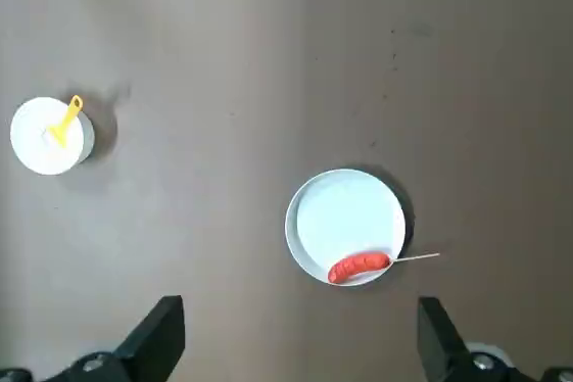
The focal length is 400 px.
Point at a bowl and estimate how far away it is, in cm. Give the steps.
Location: (43, 142)
Edges: (12, 119), (87, 156)
Apparent size = sqrt((87 - 12)^2 + (156 - 119)^2) = 84 px
Physical size ≈ 12.4 cm
Distance = focal length * physical size / apparent size = 400 * 12.4 / 84 = 59.0 cm
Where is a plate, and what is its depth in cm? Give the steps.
Location: (344, 217)
Edges: (284, 227), (404, 227)
Apparent size = 404 - 284 = 120 px
Physical size ≈ 18.7 cm
Distance = focal length * physical size / apparent size = 400 * 18.7 / 120 = 62.3 cm
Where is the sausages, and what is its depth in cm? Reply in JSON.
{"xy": [359, 266], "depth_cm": 60.4}
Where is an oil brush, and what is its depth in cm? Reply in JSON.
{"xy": [65, 122], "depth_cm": 60.4}
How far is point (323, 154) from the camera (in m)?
0.618
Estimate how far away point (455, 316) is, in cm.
62.5
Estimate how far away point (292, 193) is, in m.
0.628
